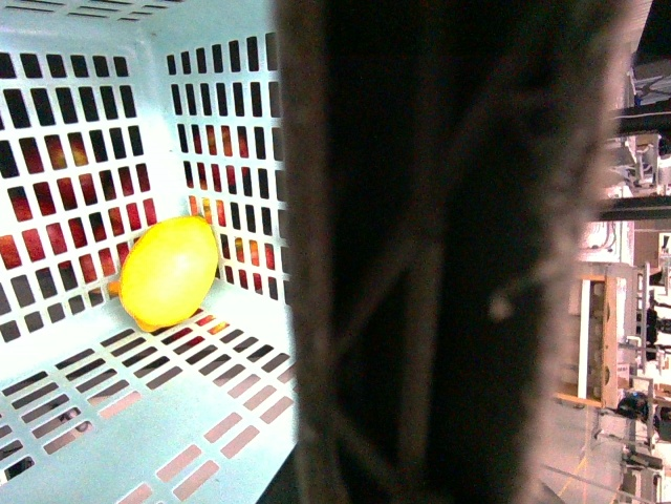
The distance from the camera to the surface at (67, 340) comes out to 30.4 cm.
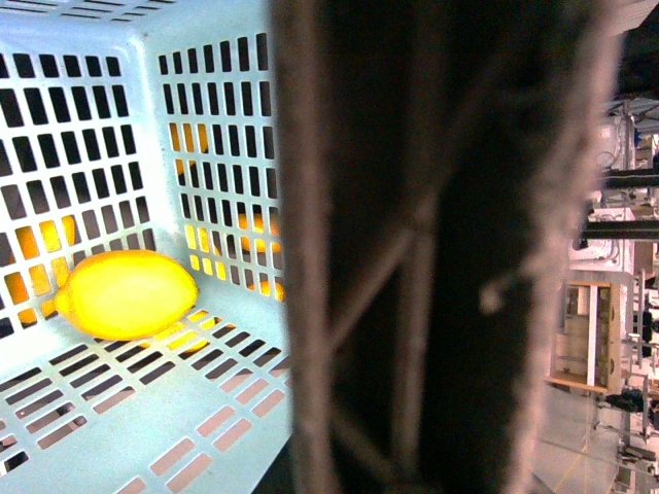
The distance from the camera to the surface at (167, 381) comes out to 27.2 cm.
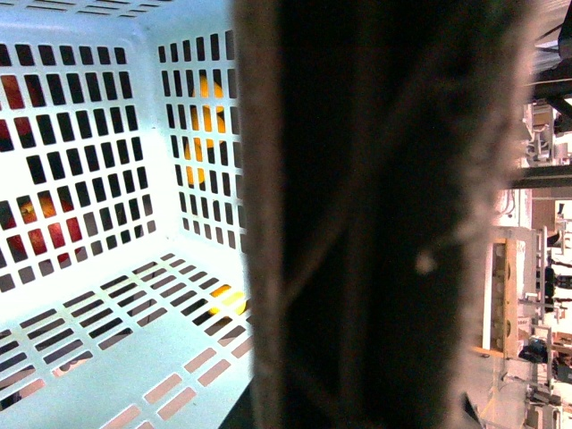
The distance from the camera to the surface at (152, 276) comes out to 34.0 cm.
